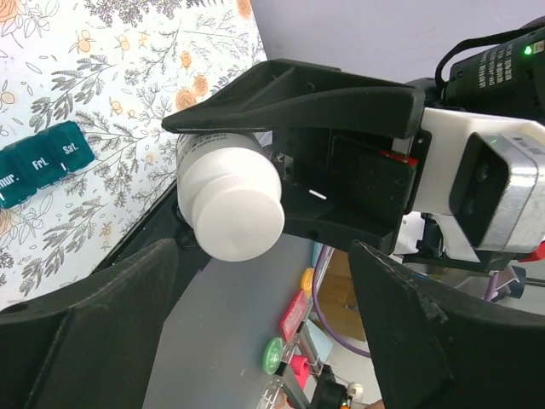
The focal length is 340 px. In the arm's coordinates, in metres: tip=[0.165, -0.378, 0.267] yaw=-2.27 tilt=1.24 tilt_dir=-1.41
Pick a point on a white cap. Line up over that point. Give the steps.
White cap: at (237, 212)
Spot straight below the gripper: (260, 247)
Offset right in the image: about -0.014 m
Offset up in the image: about 0.017 m
Image right, in the arm's axes = (cos(yaw), sin(yaw)) = (cos(-2.27), sin(-2.27)) = (-0.644, -0.765)
Image up, in the arm's axes = (-sin(yaw), cos(yaw)) = (0.765, -0.644)
Move = offset right * image right + offset up * image up = -0.014 * (-0.644, -0.765) + 0.017 * (0.765, -0.644) = (0.022, 0.000) m
Target = tip + move = (0.165, -0.378) + (0.022, 0.000) = (0.187, -0.378) m
Length of the move = sqrt(0.022^2 + 0.000^2) = 0.022 m
Already lined up (within 0.02 m)? 0.022 >= 0.02, so no
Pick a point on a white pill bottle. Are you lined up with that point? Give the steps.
White pill bottle: at (230, 187)
Spot straight below the gripper: (260, 247)
Offset right in the image: about -0.018 m
Offset up in the image: about 0.027 m
Image right, in the arm's axes = (cos(yaw), sin(yaw)) = (cos(-2.27), sin(-2.27)) = (-0.644, -0.765)
Image up, in the arm's axes = (-sin(yaw), cos(yaw)) = (0.765, -0.644)
Move = offset right * image right + offset up * image up = -0.018 * (-0.644, -0.765) + 0.027 * (0.765, -0.644) = (0.032, -0.004) m
Target = tip + move = (0.165, -0.378) + (0.032, -0.004) = (0.197, -0.382) m
Length of the move = sqrt(0.032^2 + (-0.004)^2) = 0.032 m
Lined up (within 0.02 m)? 0.032 >= 0.02, so no
